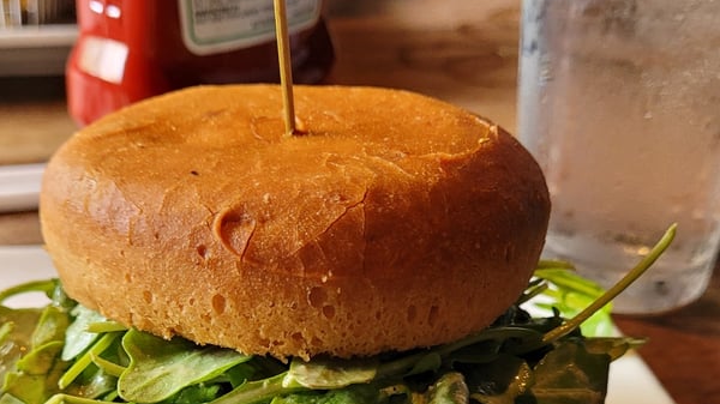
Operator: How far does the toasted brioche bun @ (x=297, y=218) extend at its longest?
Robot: ~4.1 in
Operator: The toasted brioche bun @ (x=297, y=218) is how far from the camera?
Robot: ~11.0 in
